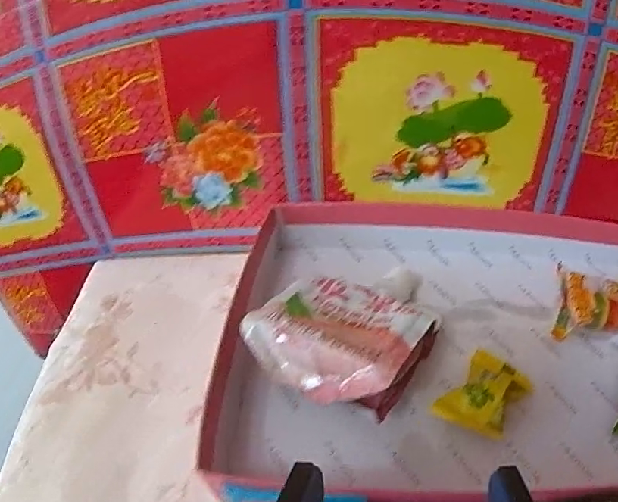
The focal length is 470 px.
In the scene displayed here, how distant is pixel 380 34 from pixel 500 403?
18.4 centimetres

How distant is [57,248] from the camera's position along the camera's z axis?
1.037 ft

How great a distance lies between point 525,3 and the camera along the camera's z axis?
0.189 metres

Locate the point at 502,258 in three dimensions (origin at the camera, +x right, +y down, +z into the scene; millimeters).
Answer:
(121, 2, 274)

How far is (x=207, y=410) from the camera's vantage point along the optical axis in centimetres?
17.1

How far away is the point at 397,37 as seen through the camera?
0.213 meters

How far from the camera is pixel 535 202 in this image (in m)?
0.258

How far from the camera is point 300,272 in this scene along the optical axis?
0.906 ft

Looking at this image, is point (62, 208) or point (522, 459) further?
point (62, 208)

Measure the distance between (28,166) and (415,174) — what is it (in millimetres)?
251

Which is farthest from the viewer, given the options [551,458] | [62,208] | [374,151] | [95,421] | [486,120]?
[62,208]

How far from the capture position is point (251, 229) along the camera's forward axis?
296mm

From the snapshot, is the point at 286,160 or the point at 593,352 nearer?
the point at 593,352

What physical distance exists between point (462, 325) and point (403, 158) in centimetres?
9.9

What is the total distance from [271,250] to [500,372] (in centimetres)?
14.7

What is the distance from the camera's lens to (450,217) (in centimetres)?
27.1

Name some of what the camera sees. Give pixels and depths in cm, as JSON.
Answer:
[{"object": "pink-white pouch", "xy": [338, 344], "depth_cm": 17.9}, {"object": "yellow candy", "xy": [482, 400], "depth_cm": 17.8}, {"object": "orange-green packet", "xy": [596, 306], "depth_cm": 20.8}]

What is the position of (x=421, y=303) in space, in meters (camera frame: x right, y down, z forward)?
(0.062, 0.028, 0.248)
